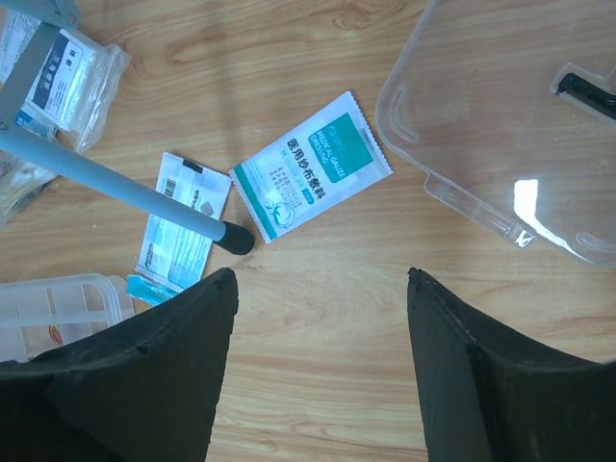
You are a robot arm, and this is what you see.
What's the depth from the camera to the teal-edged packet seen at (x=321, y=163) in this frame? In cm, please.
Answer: 27.5 cm
